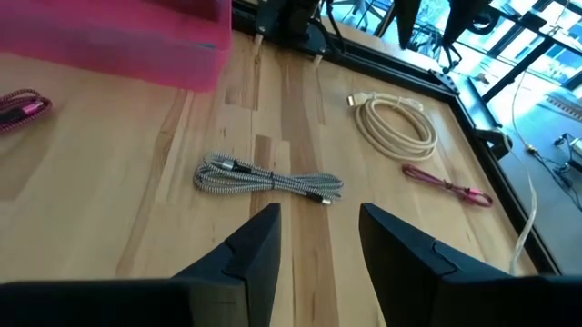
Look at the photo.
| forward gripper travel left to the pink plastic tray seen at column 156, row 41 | 9 inches. |
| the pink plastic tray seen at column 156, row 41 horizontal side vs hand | Left. |
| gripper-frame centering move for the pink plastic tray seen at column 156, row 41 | Left: 6 inches, up: 3 inches. |
